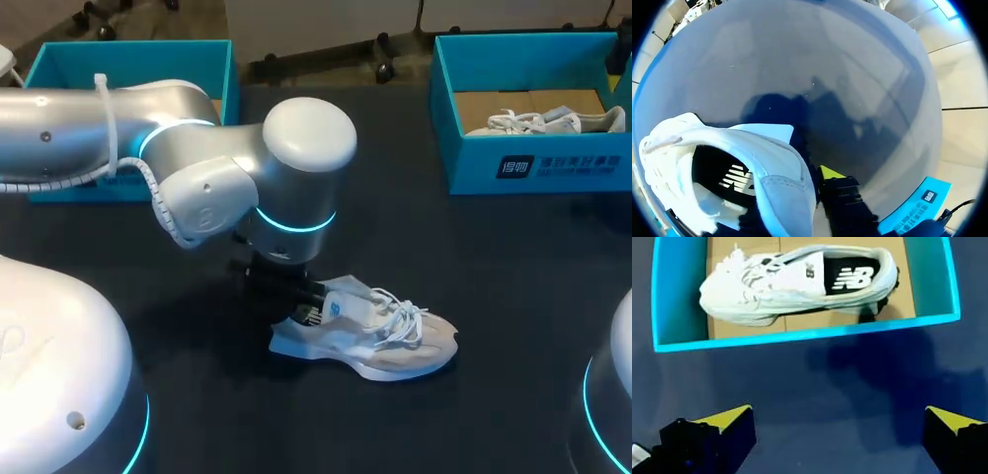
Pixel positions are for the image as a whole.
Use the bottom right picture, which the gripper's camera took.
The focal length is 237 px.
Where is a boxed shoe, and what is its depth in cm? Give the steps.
Position in the image: (803, 284)
Opposite edges: (797, 249), (800, 313)
Size in the image = √((800 − 797)² + (313 − 249)²) = 64 px
Physical size ≈ 7.9 cm
Depth = focal length × physical size / size in the image = 237 × 7.9 / 64 = 29.3 cm
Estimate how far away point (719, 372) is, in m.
0.373
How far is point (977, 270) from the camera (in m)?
0.378
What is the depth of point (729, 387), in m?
0.373
